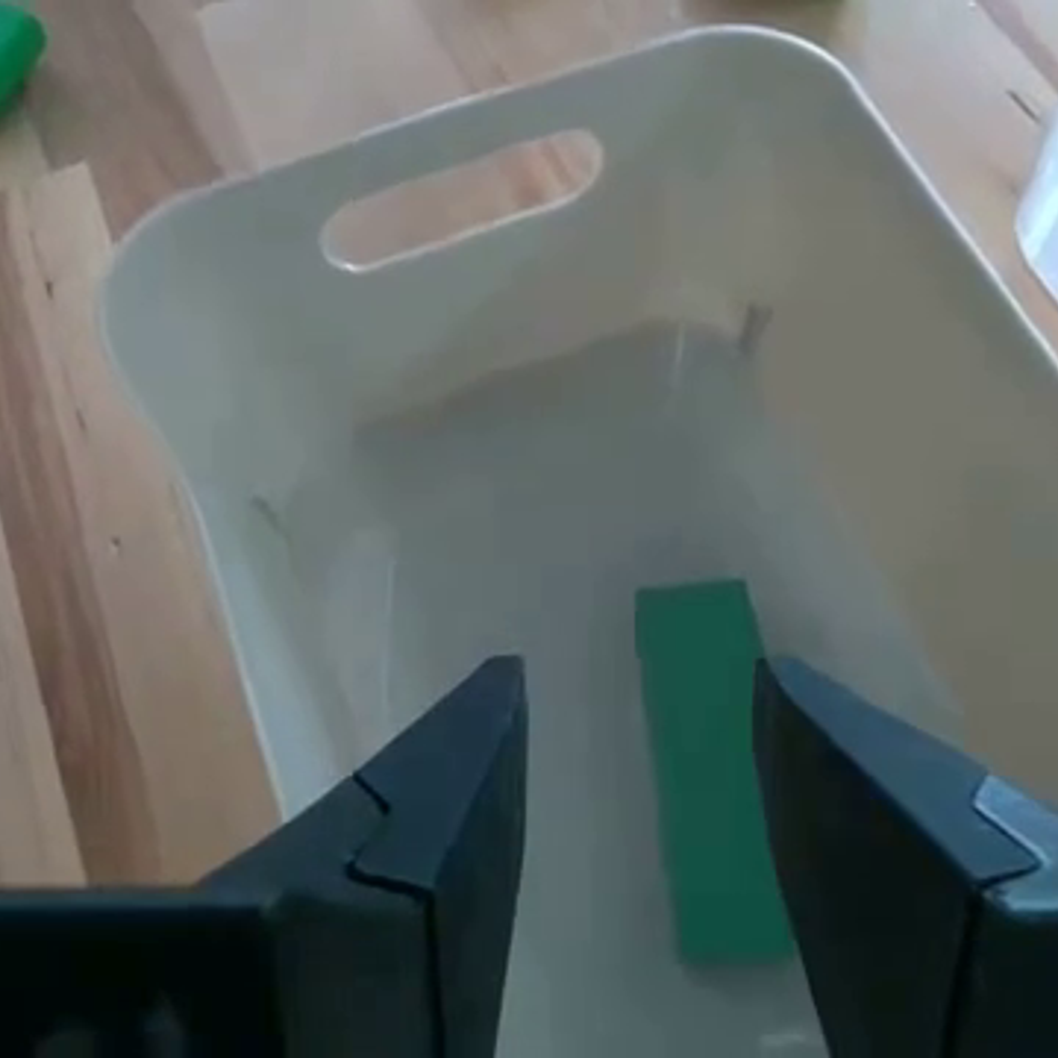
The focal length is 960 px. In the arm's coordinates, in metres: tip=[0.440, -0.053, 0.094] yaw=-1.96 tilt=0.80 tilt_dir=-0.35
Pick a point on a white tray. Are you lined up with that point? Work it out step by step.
White tray: at (216, 265)
Where the gripper would land, going straight down: (631, 825)
Offset right in the image ≈ -0.075 m
Offset up in the image ≈ 0.087 m
Image right, in the arm's axes = (cos(yaw), sin(yaw)) = (cos(-1.96), sin(-1.96)) = (-0.379, -0.925)
Image up, in the arm's axes = (-sin(yaw), cos(yaw)) = (0.925, -0.379)
Move = offset right × image right + offset up × image up = -0.075 × (-0.379, -0.925) + 0.087 × (0.925, -0.379) = (0.109, 0.036) m
Goal = tip + move = (0.440, -0.053) + (0.109, 0.036) = (0.549, -0.017) m
Length of the move = √(0.109² + 0.036²) = 0.115 m
Lined up (within 0.02 m)? 0.115 ≥ 0.02, so no
